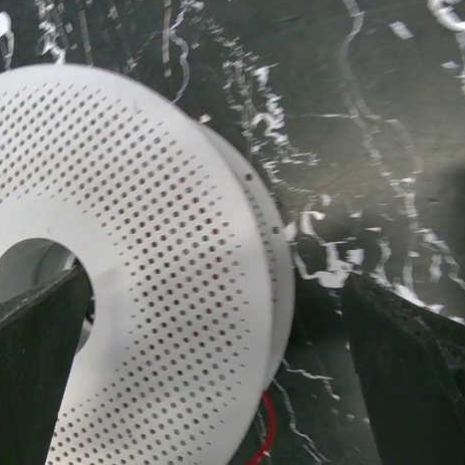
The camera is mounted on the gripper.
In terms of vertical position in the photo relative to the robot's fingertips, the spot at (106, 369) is further down.
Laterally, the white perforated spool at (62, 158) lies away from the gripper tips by 6.0 centimeters left.
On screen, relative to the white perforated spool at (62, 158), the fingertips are lower.
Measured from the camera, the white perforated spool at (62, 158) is 17.2 centimeters away.
